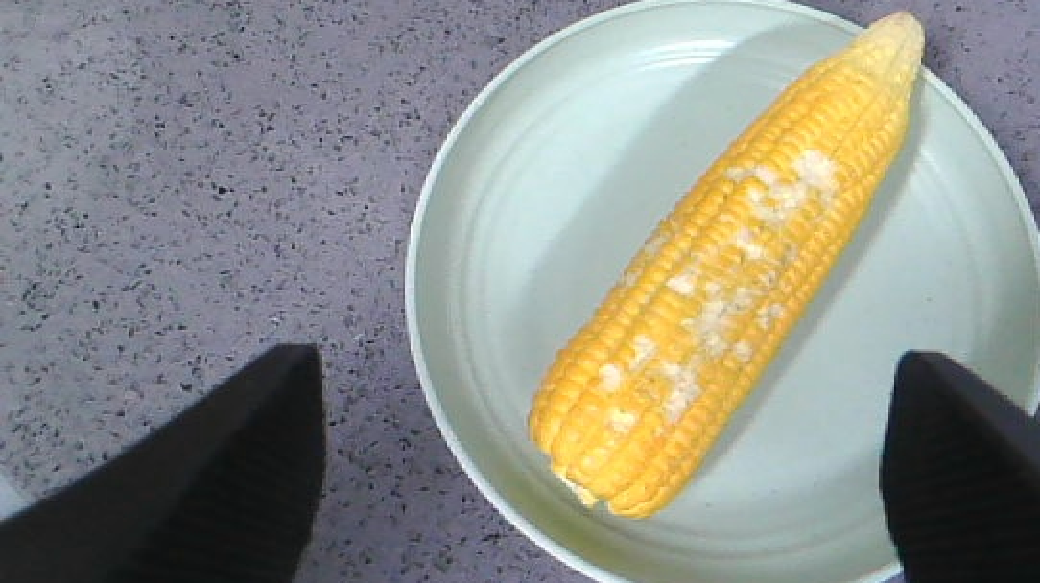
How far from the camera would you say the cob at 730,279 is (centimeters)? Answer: 25.7 cm, roughly.
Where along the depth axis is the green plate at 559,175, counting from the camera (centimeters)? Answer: The depth is 31.7 cm.
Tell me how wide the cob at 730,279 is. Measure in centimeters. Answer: I'd estimate 4.5 cm.
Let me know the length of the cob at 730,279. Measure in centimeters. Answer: 17.7 cm, roughly.
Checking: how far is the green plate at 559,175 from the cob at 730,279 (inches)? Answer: Approximately 3.3 in.
